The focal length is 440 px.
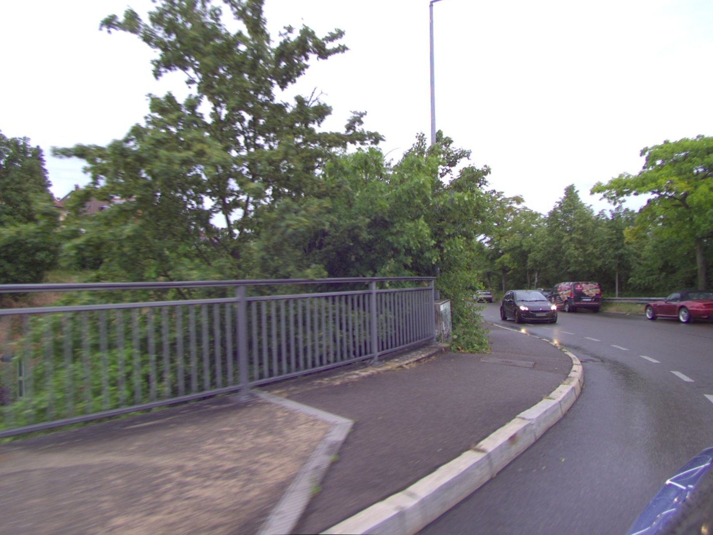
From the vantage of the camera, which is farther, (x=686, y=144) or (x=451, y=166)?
(x=686, y=144)

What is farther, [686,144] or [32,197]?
[686,144]

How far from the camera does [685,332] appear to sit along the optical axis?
1409 cm

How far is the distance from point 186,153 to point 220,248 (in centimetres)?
243

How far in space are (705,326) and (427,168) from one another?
13.0 meters

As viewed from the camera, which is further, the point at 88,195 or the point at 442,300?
the point at 442,300

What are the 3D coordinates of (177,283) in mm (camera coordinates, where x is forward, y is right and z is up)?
(3998, -1667, -145)

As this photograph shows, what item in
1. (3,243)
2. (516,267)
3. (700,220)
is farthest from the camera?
(516,267)

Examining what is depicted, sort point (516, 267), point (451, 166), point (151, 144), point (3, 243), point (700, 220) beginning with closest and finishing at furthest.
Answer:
point (151, 144) → point (3, 243) → point (451, 166) → point (700, 220) → point (516, 267)

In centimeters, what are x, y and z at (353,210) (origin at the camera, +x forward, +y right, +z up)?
(808, -7, 101)

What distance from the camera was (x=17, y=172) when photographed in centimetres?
2853

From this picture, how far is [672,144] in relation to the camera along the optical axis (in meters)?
21.3

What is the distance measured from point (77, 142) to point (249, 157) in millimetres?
2123

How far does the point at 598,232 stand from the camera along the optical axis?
110ft

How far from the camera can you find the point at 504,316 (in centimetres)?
2273

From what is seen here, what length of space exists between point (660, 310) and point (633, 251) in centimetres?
1499

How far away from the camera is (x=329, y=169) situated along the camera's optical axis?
8.27 metres

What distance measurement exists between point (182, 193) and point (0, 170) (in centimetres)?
3245

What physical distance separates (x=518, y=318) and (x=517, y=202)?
35071 mm

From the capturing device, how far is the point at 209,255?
280 inches

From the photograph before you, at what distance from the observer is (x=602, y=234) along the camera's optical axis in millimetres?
29931

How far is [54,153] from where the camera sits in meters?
5.07

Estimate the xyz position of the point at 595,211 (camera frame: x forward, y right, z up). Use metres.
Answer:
(33.48, 17.31, 3.96)
